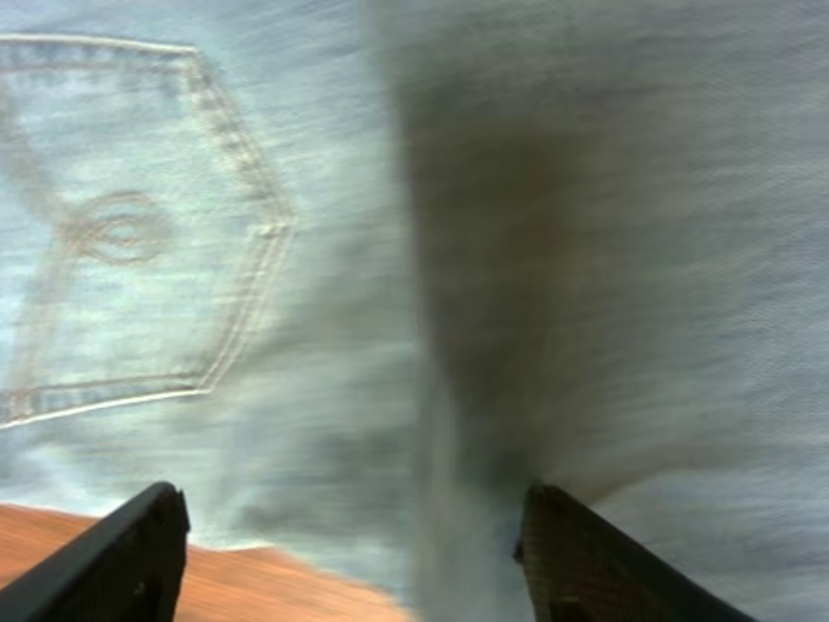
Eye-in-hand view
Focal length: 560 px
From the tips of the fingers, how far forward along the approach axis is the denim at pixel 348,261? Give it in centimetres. 10.4 centimetres
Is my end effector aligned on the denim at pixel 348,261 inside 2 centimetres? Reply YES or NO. YES
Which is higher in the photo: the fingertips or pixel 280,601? the fingertips
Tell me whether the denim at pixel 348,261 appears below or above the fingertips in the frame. above
